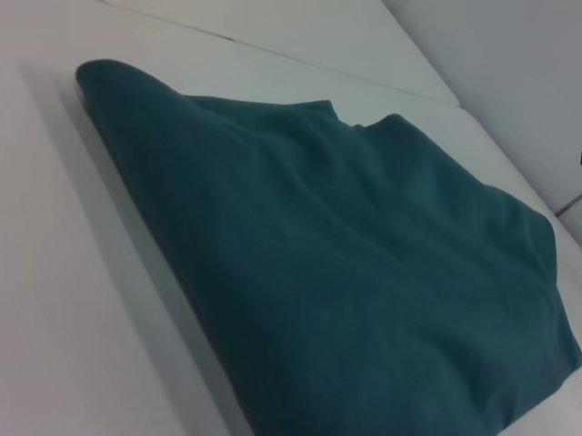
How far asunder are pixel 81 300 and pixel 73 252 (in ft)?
0.069

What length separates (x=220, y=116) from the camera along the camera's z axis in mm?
311

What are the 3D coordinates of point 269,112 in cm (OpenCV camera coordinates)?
(-1.0, -7.1, 35.9)

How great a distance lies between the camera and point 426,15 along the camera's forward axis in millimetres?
825

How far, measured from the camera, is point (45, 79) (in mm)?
261

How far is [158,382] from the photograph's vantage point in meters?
0.198

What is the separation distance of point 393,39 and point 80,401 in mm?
686

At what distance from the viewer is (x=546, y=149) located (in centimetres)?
72.8

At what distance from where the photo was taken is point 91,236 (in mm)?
220

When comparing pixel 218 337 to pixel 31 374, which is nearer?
pixel 31 374

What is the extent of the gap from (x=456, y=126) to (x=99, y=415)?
0.602 m

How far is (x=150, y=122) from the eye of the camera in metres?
0.247

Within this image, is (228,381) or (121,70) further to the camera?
(121,70)

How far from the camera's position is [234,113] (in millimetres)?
338

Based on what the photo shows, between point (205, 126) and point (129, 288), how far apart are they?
89 millimetres

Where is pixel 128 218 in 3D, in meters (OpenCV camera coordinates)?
(-0.067, -0.002, 0.238)

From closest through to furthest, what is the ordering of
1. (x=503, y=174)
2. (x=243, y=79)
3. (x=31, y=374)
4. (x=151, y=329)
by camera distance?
(x=31, y=374) < (x=151, y=329) < (x=243, y=79) < (x=503, y=174)

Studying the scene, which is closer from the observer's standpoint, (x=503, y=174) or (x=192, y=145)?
(x=192, y=145)

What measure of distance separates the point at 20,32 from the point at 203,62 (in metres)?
0.126

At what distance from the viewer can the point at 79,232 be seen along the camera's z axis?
21.7 cm

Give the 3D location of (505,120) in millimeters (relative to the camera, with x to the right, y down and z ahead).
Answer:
(299, -139, 759)

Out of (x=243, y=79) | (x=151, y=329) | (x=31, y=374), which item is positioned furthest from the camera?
(x=243, y=79)

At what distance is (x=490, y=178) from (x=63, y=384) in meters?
0.558
